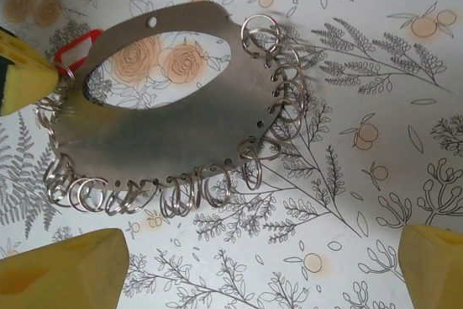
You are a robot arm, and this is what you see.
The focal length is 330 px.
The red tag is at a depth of 0.247 m.
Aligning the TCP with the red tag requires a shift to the left.
